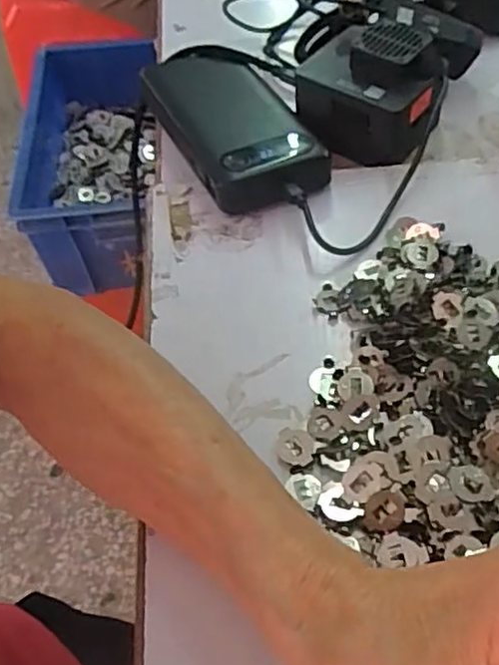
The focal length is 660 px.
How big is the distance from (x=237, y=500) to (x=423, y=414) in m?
0.11

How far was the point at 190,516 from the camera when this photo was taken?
230 millimetres

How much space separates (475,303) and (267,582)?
0.19 metres

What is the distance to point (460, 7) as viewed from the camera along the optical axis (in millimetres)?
517

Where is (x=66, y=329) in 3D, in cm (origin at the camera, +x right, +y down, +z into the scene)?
(-7.5, 0.0, 29.1)

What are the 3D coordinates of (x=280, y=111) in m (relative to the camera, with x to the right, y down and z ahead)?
(0.022, -0.138, 0.442)

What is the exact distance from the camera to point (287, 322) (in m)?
0.35

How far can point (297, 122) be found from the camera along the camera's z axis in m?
0.43

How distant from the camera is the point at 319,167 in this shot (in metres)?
0.41

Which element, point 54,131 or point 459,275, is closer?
point 459,275

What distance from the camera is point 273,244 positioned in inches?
15.55

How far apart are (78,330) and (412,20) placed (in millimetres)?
329

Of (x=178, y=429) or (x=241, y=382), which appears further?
(x=241, y=382)

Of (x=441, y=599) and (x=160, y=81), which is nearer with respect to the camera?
(x=441, y=599)

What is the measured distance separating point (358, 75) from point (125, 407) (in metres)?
0.28

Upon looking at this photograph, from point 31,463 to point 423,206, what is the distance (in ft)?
3.47

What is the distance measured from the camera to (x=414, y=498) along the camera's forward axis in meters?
0.26

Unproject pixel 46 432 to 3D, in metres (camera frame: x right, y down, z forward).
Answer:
(-0.083, 0.043, 0.285)

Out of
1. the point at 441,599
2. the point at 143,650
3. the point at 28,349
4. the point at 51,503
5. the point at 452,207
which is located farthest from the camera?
the point at 51,503

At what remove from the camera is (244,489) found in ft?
0.72

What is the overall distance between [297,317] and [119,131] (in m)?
0.64

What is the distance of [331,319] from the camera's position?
0.35 metres

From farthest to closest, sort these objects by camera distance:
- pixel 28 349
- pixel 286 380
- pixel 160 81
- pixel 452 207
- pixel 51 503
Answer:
pixel 51 503
pixel 160 81
pixel 452 207
pixel 286 380
pixel 28 349
